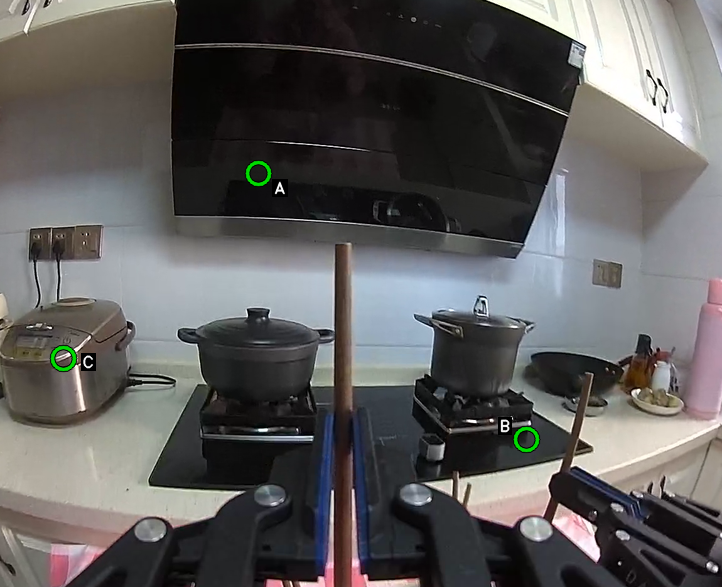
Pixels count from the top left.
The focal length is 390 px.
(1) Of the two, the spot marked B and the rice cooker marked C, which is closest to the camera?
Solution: the rice cooker marked C
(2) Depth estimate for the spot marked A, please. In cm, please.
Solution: 79.5 centimeters
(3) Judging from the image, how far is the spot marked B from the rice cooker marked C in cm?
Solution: 90.2 centimeters
